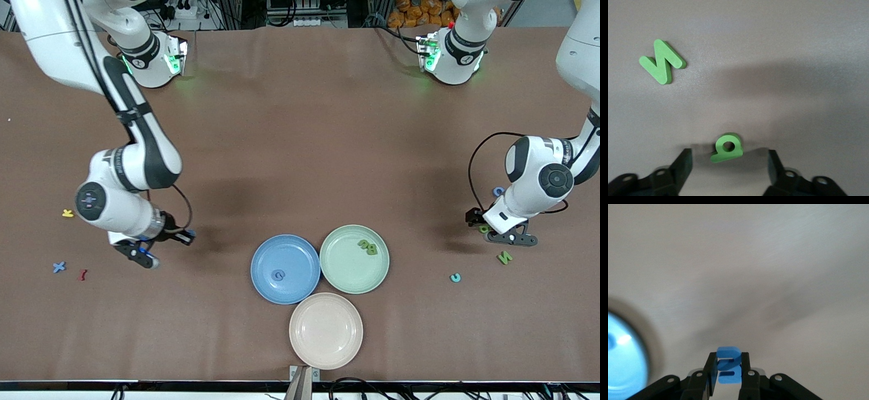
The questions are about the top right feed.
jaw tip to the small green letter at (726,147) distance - 0.017 meters.
